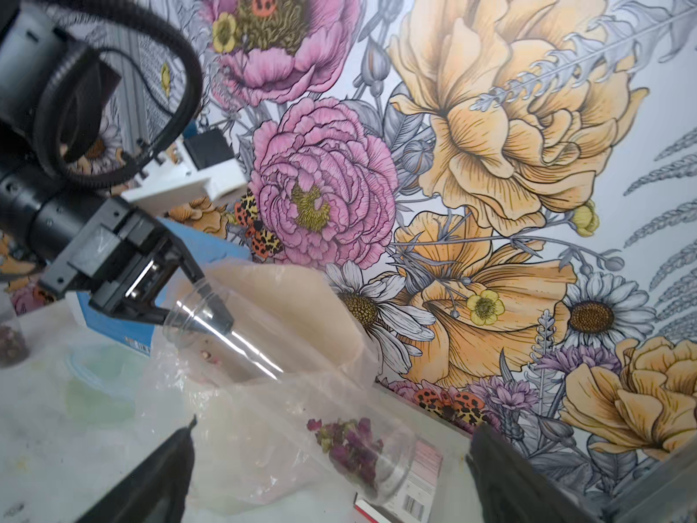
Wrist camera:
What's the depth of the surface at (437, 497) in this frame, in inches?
Somewhere near 18.8 inches.

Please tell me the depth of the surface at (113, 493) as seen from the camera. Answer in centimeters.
About 6.2 centimeters.

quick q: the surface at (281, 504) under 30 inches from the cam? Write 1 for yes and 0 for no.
1

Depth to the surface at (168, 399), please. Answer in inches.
Close to 9.3 inches.

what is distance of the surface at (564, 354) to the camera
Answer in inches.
20.1 inches from the camera.

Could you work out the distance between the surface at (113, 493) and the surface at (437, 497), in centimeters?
The distance is about 55.6 centimeters.

